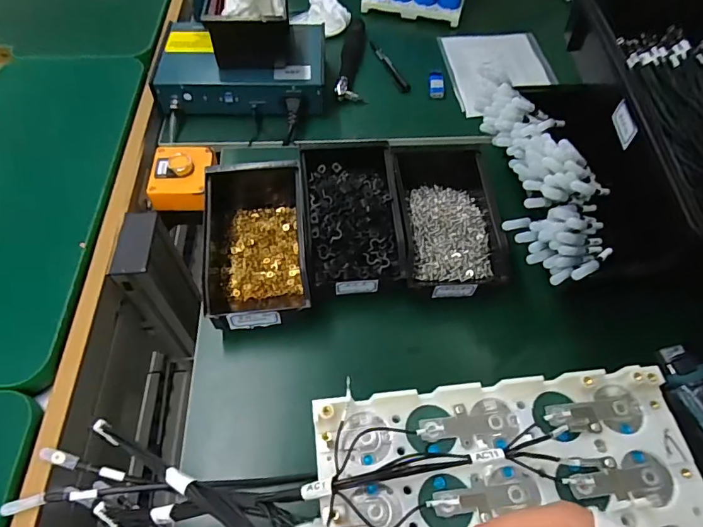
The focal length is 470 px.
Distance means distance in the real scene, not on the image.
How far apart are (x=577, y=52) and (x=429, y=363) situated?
1.494ft

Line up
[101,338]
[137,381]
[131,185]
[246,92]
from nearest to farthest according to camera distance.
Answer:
[101,338] < [131,185] < [246,92] < [137,381]

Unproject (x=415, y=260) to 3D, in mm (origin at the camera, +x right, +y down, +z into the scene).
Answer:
(68, -4, 503)

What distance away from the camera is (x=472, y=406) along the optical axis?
0.31 meters

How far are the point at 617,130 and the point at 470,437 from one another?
0.40 meters

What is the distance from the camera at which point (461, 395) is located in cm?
31.5

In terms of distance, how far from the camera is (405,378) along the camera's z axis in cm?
49.3

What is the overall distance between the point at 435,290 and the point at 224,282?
22.9cm

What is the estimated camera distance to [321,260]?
490 millimetres

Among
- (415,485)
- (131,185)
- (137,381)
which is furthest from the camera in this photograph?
(137,381)

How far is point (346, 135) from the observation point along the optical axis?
0.67 metres

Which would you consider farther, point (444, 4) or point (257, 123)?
point (444, 4)

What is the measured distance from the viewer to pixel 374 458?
0.978 ft

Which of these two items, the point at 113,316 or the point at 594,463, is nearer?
the point at 594,463

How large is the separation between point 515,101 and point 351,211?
213mm

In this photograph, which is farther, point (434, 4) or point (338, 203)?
point (434, 4)

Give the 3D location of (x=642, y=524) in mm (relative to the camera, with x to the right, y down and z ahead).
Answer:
(170, 152, 276)

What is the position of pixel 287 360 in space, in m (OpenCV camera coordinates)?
(-0.067, 0.102, 0.499)

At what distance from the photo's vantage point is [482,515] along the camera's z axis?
0.28 m

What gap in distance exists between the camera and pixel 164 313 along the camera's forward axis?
0.58 meters

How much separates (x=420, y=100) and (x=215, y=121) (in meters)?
0.30

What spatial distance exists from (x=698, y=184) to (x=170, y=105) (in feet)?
2.05

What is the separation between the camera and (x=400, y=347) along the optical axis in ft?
1.63
